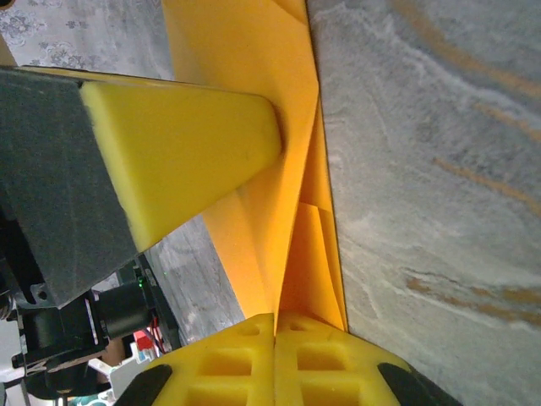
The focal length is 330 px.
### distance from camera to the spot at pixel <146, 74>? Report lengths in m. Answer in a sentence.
The spot at pixel <146, 74> sits about 0.199 m away.

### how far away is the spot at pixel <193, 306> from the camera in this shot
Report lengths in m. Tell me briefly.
0.238 m.

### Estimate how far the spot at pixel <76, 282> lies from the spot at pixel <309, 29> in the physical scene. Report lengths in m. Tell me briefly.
0.077 m or so.

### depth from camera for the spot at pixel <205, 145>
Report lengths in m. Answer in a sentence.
It's 0.070 m away.

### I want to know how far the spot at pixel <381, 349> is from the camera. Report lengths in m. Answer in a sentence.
I'd estimate 0.068 m.

